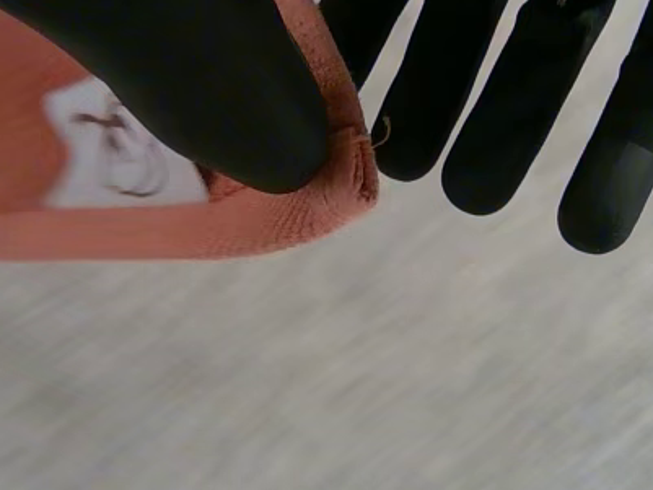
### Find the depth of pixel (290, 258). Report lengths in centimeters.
Around 54.6 centimeters.

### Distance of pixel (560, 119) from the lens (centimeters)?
57.3 centimeters or so.

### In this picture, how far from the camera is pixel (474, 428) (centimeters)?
56.9 centimeters, roughly.

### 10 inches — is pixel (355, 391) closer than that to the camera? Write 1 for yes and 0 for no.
0

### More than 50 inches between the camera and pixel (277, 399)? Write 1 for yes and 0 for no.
0

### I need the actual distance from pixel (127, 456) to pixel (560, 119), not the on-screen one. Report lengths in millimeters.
Around 472 millimeters.

